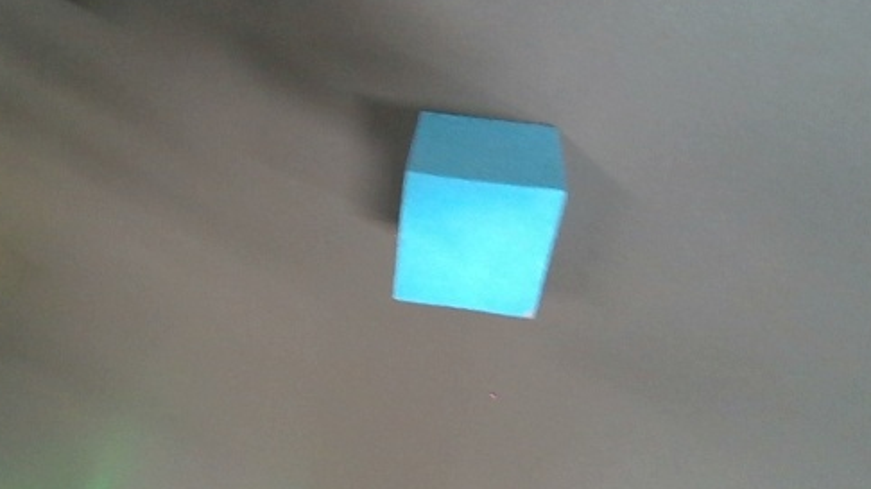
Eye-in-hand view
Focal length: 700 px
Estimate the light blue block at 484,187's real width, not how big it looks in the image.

59 millimetres.

